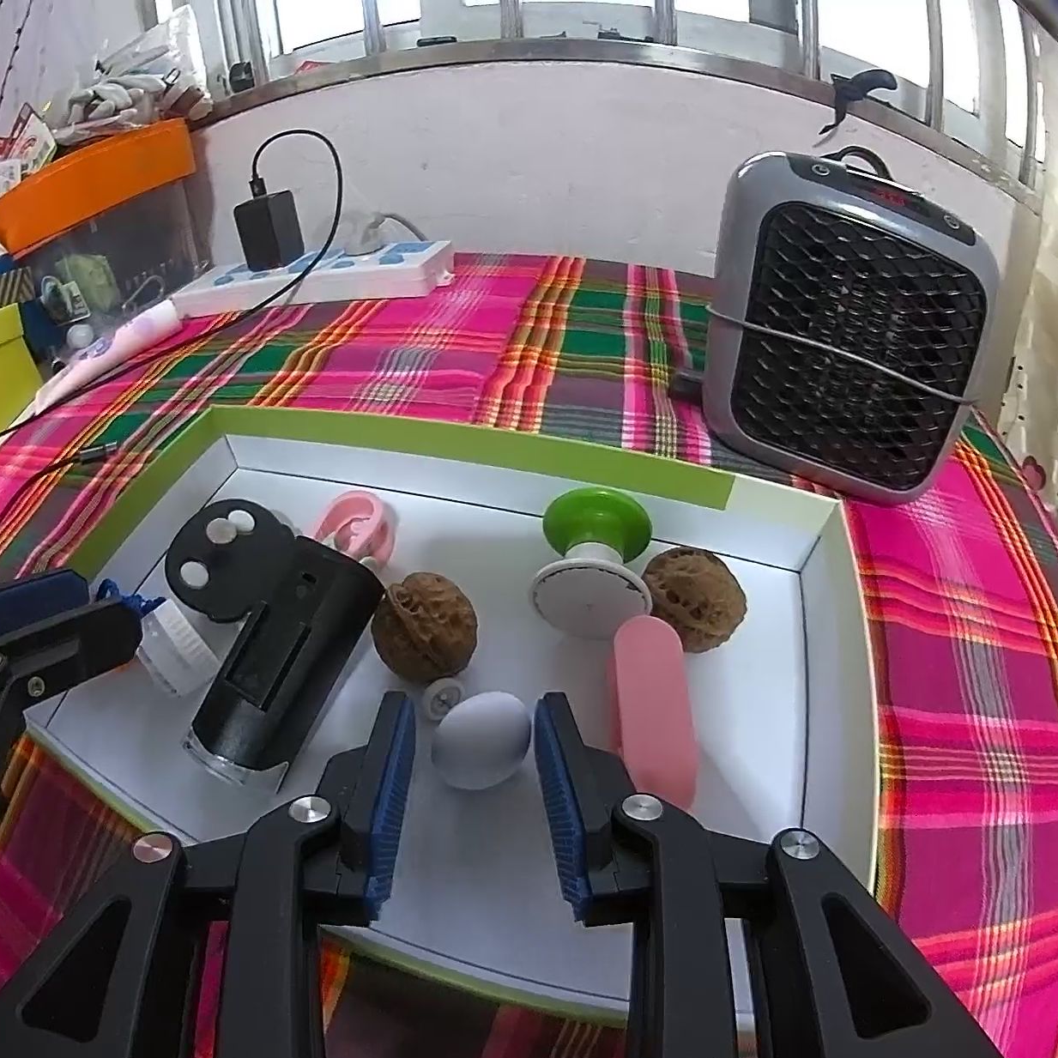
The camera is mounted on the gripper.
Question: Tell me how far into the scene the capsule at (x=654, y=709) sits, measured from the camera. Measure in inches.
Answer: ~4.4 in

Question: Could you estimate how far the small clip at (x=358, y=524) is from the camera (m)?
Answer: ~0.167 m

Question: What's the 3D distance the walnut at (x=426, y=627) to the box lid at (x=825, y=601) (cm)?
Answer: ~11.9 cm

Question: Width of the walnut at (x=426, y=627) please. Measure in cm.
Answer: ~2.8 cm

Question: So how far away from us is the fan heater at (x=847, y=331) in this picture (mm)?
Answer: ~135 mm

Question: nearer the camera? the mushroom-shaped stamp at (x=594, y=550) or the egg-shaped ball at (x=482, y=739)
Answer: the egg-shaped ball

